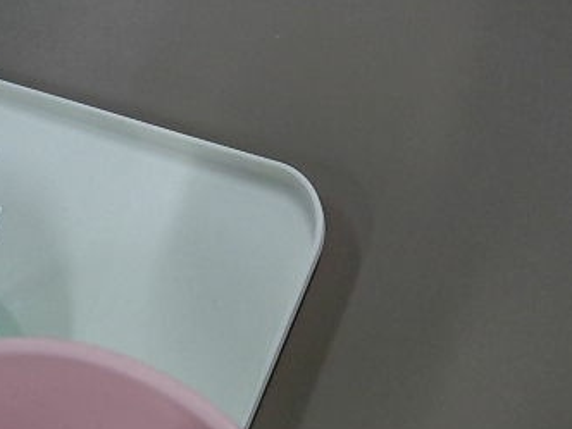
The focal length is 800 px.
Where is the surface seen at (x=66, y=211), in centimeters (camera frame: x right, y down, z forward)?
(-11.7, -0.2, 42.6)

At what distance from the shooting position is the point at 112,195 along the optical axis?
41.7 centimetres

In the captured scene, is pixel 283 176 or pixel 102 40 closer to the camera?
pixel 283 176

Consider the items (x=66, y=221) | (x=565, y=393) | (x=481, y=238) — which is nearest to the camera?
(x=565, y=393)

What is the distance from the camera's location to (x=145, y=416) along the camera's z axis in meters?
0.18

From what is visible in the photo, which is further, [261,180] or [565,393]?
[261,180]

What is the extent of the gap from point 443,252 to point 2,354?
0.21 meters

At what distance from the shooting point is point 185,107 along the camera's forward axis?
0.42m

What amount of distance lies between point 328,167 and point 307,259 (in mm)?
46

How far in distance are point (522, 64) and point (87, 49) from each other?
0.796ft

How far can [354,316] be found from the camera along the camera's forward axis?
1.145ft

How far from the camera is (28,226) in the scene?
432 millimetres

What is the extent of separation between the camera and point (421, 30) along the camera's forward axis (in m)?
0.38

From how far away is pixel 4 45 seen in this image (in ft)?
1.59

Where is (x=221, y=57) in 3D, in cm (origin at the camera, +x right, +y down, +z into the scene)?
(-3.4, -8.2, 42.0)

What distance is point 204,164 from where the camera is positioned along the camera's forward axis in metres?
0.40

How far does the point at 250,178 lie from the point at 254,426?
0.386ft

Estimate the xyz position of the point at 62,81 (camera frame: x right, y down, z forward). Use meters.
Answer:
(-0.127, -0.075, 0.457)

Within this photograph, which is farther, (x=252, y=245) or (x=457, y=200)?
(x=252, y=245)

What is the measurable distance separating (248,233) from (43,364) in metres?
0.21

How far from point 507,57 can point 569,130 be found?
4.5 cm

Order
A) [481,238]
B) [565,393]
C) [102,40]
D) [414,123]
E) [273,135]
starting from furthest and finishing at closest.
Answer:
[102,40] → [273,135] → [414,123] → [481,238] → [565,393]

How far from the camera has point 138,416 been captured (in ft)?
0.59
